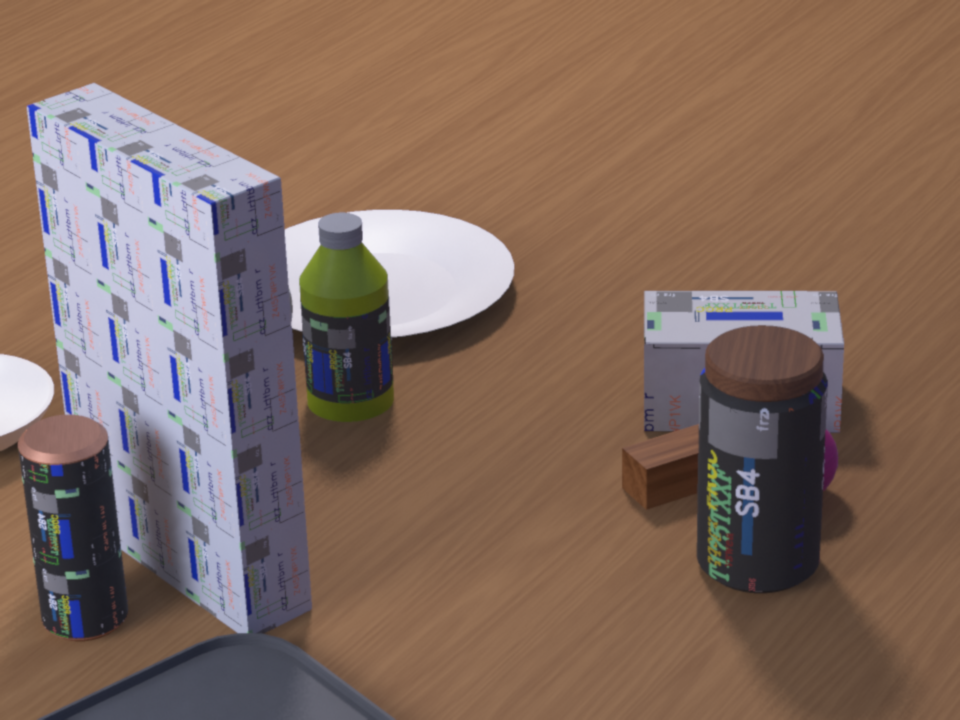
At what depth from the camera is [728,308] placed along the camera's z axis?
5.782 ft

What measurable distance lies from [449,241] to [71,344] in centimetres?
45.9

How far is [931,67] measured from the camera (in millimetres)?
2288

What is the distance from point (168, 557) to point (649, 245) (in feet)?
1.831

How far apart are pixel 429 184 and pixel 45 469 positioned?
67.7 cm

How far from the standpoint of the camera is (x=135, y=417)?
5.148 ft

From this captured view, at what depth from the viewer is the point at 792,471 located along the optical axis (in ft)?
5.053

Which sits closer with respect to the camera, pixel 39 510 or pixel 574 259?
pixel 39 510

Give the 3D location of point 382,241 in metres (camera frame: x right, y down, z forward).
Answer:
(-0.076, -0.092, 2.001)

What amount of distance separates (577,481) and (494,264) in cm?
29.1

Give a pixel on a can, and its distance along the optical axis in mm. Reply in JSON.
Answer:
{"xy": [73, 527], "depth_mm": 1518}

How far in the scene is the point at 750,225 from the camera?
2.027 m

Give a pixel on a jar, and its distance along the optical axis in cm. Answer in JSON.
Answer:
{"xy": [761, 458], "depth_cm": 153.2}

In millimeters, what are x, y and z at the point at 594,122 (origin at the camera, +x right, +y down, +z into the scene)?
(98, -204, 2205)

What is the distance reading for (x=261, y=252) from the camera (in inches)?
57.10

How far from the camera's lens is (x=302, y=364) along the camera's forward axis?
72.95 inches

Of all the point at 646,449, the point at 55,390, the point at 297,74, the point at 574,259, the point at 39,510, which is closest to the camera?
the point at 39,510

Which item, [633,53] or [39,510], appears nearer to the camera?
[39,510]

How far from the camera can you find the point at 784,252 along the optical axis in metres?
1.985
